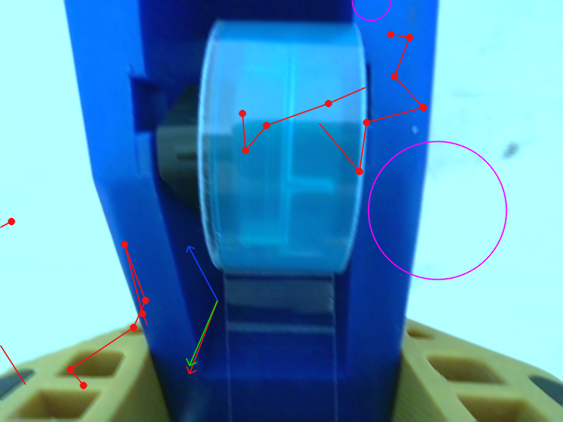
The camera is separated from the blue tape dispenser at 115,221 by 58 millimeters.
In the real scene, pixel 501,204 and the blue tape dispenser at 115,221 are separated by 143 millimeters, point to point.
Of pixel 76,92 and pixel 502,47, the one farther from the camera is pixel 76,92.
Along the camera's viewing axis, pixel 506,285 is 143 millimeters out.
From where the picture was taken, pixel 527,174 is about 137 millimeters away.
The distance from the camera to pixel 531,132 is 135 millimeters.
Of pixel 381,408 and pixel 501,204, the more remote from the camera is pixel 501,204.
